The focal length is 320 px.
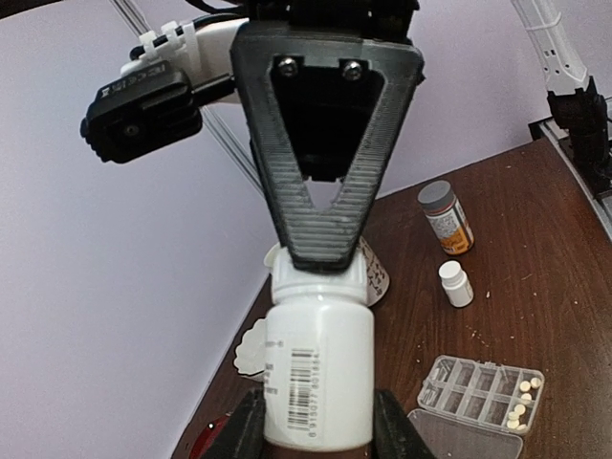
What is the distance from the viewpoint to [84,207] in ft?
1.694

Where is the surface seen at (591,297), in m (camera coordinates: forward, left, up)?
(0.266, -0.311, -0.065)

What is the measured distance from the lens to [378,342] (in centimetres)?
43.2

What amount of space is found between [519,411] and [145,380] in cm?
59.7

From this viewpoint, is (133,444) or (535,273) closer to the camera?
(535,273)

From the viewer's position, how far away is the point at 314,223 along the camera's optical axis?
85 millimetres

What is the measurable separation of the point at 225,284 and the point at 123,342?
283 mm

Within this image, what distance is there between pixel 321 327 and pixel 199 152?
2.650 ft

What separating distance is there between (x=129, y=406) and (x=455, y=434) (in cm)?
53.7

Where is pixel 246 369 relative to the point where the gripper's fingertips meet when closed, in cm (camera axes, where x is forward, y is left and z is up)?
(41.8, 11.8, -16.8)

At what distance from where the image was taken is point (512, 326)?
317mm

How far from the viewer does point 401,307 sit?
1.498ft

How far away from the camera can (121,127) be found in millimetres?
117

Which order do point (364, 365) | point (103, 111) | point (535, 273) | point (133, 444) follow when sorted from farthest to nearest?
point (133, 444) → point (535, 273) → point (103, 111) → point (364, 365)

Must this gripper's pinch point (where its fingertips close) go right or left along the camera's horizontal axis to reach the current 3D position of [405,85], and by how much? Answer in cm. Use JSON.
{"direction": "right", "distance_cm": 2.8}

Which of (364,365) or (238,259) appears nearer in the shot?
(364,365)

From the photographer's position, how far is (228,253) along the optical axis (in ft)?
2.520

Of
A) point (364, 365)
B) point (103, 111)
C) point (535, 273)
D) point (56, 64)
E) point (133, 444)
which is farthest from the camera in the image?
point (56, 64)

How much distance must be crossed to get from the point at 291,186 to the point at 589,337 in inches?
13.74

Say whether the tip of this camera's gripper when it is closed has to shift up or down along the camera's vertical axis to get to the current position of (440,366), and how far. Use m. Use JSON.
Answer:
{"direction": "down", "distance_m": 0.092}

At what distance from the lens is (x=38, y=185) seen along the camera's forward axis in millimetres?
446

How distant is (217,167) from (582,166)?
32.36 inches

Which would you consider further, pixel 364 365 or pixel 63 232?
pixel 63 232

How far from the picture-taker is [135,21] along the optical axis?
2.195 feet

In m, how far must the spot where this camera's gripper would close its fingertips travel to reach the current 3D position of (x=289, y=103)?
0.103

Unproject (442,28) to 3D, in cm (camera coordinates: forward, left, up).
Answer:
(52.5, -25.9, 43.1)

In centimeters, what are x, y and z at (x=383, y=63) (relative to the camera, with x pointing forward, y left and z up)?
(9.2, -2.2, 5.7)
